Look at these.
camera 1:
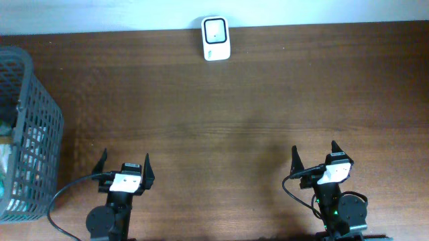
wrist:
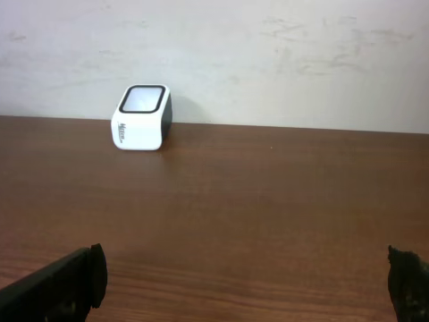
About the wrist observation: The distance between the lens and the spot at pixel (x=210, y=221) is 36.8 centimeters.
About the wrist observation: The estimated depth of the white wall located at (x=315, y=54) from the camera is 53.5 centimeters.
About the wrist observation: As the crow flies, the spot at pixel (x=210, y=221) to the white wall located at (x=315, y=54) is 38.0 centimeters.
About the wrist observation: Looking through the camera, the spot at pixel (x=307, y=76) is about 55.7 centimeters away.
